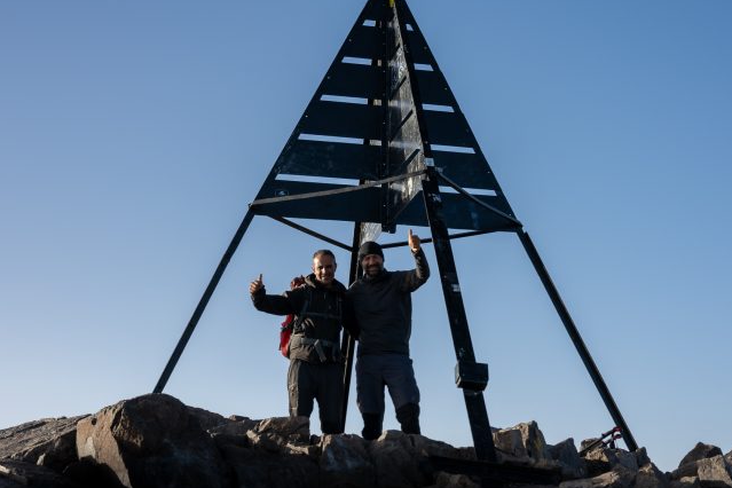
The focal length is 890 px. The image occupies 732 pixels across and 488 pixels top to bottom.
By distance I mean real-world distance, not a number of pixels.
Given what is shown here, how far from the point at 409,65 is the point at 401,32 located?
0.61 meters

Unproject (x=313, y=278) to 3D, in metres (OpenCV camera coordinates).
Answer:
(-0.53, 0.35, 8.94)

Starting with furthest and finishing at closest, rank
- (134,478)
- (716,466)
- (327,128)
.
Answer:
(327,128) > (716,466) > (134,478)

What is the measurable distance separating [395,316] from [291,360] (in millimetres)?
1098

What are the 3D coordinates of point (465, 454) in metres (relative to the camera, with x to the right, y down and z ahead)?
(0.78, 1.65, 7.05)

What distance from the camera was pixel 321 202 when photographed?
35.9ft

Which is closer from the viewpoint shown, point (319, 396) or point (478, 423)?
point (478, 423)

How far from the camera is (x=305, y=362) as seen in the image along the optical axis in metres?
8.60

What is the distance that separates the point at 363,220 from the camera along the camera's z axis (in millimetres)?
11202

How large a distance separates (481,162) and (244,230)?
295cm

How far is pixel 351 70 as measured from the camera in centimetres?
1101

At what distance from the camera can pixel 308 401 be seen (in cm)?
857

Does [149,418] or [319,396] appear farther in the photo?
[319,396]

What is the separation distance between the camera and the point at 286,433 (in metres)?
7.02

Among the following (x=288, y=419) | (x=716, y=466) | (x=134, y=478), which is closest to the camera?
(x=134, y=478)

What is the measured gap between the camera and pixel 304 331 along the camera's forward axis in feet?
28.6

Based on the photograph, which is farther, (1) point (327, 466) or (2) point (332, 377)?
(2) point (332, 377)

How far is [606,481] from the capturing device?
6.43 m

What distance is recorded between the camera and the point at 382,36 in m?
11.2

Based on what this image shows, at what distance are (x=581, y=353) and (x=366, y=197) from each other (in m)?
3.28

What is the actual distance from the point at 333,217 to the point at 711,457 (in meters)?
5.05

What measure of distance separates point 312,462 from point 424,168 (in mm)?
3778

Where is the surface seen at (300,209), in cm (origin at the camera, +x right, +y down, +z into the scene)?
(-78, -42, 1071)
